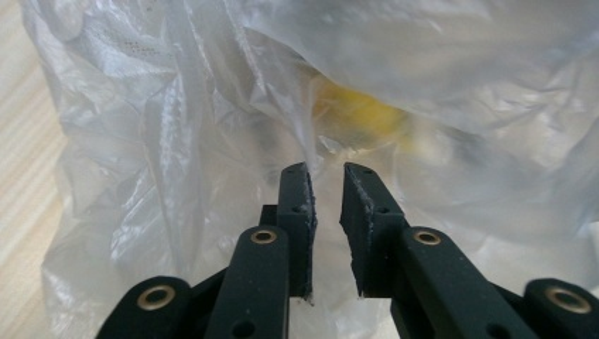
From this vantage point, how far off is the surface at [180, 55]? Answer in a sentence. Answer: The camera is separated from the surface at [180, 55] by 160 mm.
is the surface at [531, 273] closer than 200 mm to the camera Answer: yes
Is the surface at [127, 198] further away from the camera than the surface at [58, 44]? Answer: no
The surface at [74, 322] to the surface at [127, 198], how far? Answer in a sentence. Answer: The actual distance between the surface at [74, 322] and the surface at [127, 198] is close to 52 mm.
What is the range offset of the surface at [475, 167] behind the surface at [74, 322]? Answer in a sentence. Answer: Behind the surface at [74, 322], at a greater camera distance, sits the surface at [475, 167], by 50 mm.
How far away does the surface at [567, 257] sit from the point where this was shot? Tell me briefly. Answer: The depth of the surface at [567, 257] is 148 mm.
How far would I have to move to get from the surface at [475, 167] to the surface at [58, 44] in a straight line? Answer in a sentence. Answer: Taking depth into account, the surface at [475, 167] and the surface at [58, 44] are 238 mm apart.
